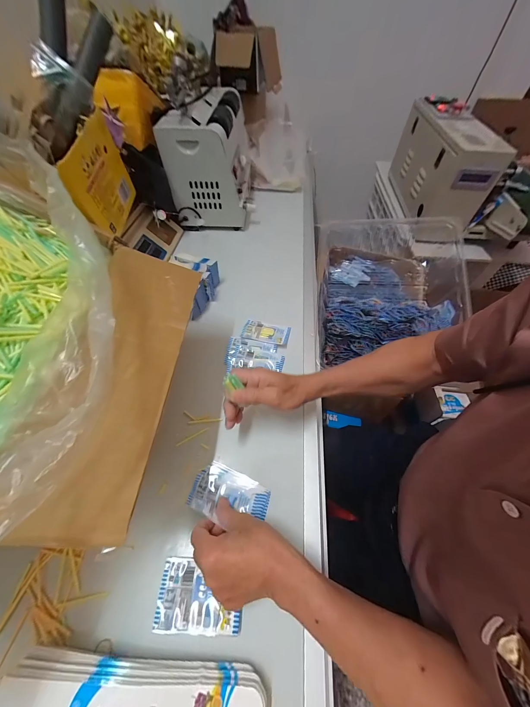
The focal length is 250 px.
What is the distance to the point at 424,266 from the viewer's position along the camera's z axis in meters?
0.761

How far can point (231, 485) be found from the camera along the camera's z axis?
38.8 centimetres

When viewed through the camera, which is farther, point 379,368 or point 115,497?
point 379,368

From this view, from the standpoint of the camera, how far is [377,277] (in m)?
0.772

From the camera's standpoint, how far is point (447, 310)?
1.980ft

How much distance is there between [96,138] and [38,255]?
1.046ft

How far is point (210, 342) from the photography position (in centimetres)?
58.7

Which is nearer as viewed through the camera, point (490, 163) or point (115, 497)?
point (115, 497)

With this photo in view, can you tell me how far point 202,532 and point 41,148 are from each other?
0.689 metres

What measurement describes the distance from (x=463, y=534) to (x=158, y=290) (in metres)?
0.434

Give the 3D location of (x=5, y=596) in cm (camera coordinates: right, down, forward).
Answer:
(-34.0, 31.9, 32.6)

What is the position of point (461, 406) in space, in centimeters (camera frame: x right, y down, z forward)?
(71.2, 19.2, 90.4)

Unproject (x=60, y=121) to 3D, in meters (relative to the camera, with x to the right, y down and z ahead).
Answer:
(-0.363, -0.412, 0.441)

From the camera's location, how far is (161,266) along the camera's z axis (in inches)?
15.54

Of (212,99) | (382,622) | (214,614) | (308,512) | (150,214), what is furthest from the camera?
(212,99)

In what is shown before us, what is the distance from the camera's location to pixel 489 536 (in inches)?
7.47

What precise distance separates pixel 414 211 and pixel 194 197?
730 millimetres

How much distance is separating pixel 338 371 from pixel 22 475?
363 mm

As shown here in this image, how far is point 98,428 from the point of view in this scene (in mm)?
237

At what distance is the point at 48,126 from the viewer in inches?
17.06

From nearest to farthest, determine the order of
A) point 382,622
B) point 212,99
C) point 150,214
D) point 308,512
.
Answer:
point 382,622 → point 308,512 → point 150,214 → point 212,99

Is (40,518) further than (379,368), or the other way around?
(379,368)

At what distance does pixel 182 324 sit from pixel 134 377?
10.5 centimetres
